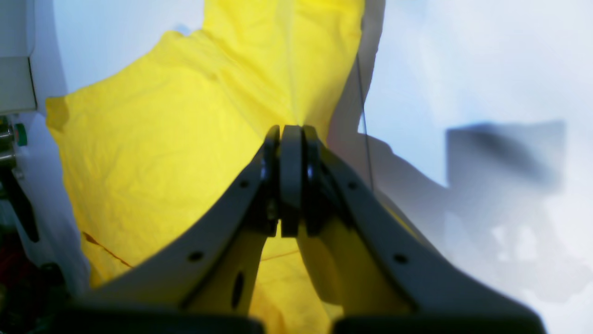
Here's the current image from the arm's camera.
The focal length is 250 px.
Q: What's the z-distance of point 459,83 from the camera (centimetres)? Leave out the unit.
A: 12.3
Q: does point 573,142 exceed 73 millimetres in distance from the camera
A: Yes.
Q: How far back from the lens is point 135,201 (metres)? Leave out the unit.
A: 0.319
